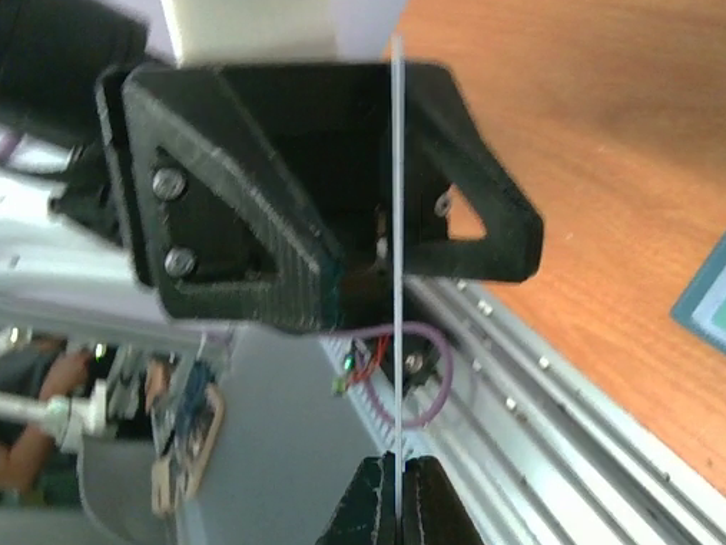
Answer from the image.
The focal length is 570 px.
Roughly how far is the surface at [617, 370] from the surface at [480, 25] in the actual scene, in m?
approx. 0.341 metres
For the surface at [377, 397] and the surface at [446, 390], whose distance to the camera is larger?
the surface at [377, 397]
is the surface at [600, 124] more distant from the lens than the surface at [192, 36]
yes
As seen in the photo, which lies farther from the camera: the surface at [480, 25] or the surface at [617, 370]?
the surface at [480, 25]
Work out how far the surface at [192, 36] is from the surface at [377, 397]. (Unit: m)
approx. 0.367 metres
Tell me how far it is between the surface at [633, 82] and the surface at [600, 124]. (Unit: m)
approx. 0.031 metres
